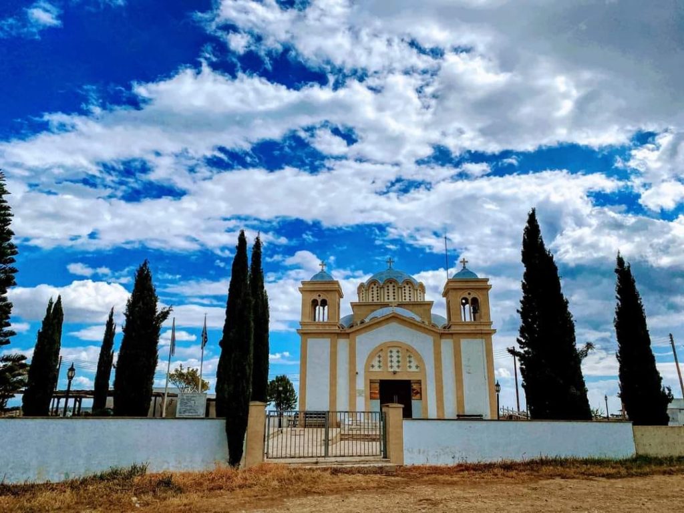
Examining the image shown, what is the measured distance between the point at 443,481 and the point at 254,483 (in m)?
4.48

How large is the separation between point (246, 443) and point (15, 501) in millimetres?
5328

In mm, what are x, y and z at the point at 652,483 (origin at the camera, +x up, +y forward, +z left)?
(-5353, 11906, -7302)

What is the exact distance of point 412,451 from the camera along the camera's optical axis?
1433 centimetres

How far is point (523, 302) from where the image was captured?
754 inches

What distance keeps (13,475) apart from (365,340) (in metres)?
17.8

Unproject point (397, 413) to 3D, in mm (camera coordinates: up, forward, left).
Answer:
(-4479, 14406, -1588)

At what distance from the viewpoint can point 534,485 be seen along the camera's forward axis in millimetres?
11602

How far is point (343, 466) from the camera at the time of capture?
13305 mm

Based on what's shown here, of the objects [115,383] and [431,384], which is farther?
[431,384]

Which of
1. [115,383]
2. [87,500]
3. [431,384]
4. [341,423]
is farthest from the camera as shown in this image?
[431,384]

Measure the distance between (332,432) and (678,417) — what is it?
20053 mm

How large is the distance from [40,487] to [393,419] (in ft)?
28.9

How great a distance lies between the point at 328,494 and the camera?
1073 cm

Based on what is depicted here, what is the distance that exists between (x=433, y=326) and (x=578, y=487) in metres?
16.5

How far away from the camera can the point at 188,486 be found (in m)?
11.4

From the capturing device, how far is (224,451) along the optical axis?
44.2 feet

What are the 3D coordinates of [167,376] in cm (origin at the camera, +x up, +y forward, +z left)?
(-515, 2172, 750)

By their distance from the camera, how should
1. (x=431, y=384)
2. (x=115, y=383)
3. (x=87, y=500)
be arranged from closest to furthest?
(x=87, y=500), (x=115, y=383), (x=431, y=384)

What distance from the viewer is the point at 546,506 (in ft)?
30.9

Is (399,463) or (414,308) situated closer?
(399,463)

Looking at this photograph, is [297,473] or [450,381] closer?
[297,473]

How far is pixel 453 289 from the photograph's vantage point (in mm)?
28578
